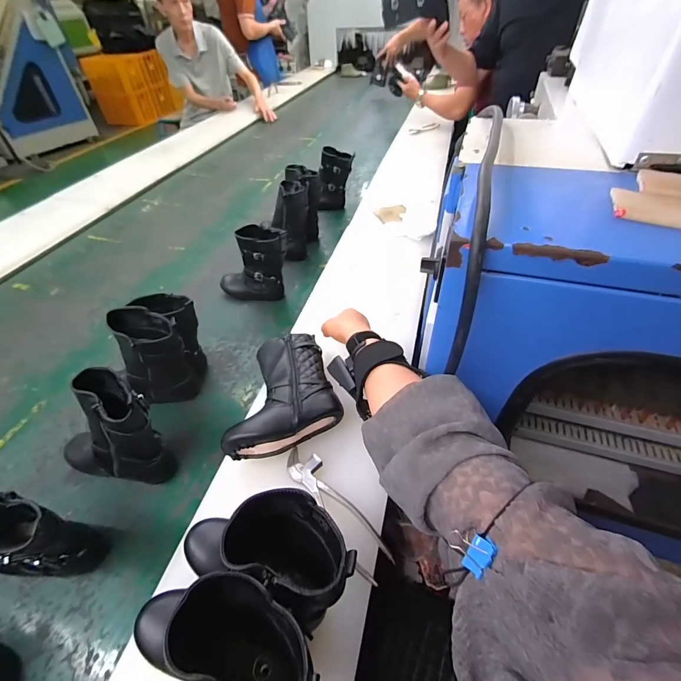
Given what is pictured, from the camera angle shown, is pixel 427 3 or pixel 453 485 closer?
pixel 453 485

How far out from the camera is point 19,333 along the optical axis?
0.780 metres

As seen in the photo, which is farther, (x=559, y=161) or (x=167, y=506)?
(x=167, y=506)

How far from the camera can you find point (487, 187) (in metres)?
0.314

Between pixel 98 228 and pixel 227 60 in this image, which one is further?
pixel 227 60

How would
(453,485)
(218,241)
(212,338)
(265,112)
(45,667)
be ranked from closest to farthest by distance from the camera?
(453,485) → (45,667) → (212,338) → (218,241) → (265,112)

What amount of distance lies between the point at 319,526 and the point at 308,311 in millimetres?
509

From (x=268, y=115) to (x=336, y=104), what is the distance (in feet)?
2.039

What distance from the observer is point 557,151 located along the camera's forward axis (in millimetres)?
454

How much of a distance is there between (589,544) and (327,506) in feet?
1.039

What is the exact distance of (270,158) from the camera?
155.0 centimetres

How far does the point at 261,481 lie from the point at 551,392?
1.614 feet

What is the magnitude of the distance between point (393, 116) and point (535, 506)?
2.584 m

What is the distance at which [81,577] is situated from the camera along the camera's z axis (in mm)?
457

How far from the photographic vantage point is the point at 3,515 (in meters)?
0.349

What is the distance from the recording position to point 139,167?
1424 millimetres

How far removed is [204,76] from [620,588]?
2.853 meters

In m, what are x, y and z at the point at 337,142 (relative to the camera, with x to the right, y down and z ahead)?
(-0.016, -0.985, 1.739)

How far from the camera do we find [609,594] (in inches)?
6.17

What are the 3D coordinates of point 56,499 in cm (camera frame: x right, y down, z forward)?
(-43.2, 24.2, 53.0)

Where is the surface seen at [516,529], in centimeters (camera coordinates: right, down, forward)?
(11.0, 11.8, 21.7)

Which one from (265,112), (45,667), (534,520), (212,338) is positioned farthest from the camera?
(265,112)

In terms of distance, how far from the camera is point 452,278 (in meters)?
0.327
